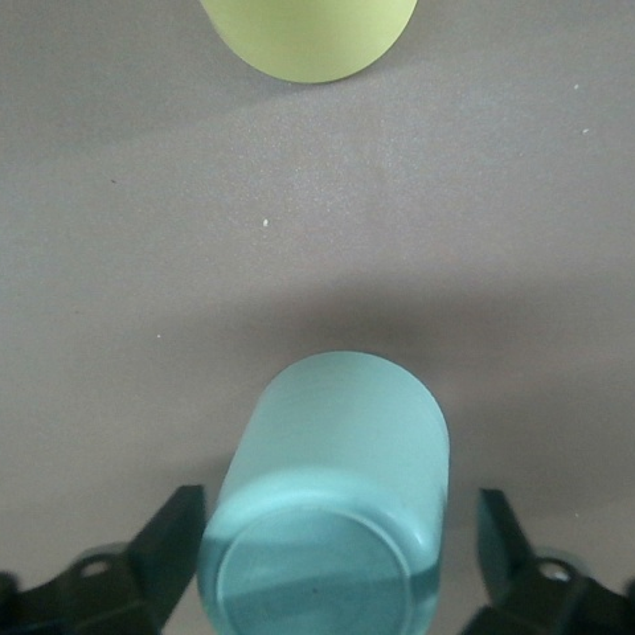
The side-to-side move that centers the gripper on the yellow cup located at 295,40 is 1.3 cm left.
